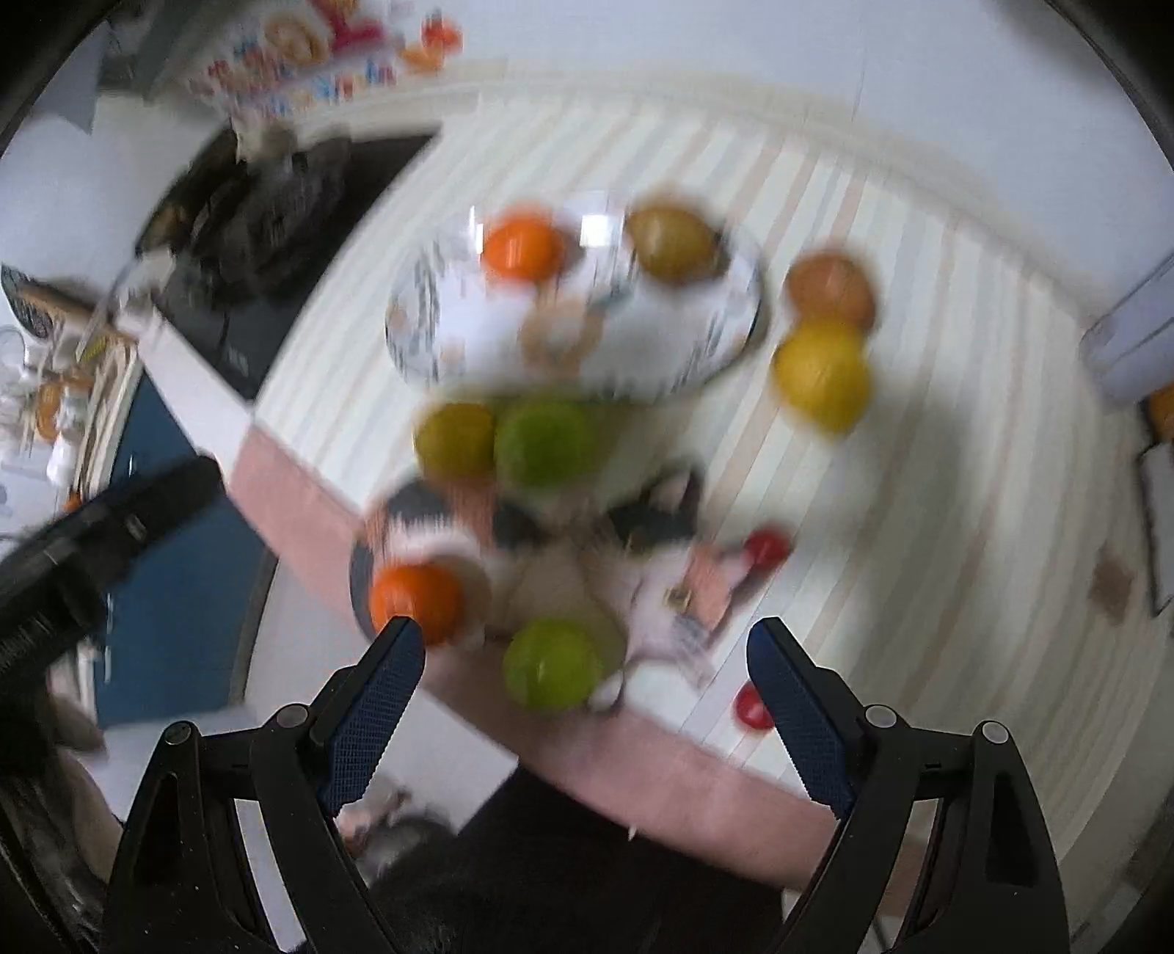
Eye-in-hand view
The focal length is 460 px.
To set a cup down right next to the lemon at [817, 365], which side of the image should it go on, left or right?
Right.
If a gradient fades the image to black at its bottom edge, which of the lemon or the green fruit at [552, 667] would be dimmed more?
The green fruit.
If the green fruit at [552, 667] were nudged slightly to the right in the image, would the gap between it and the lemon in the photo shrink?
Yes.
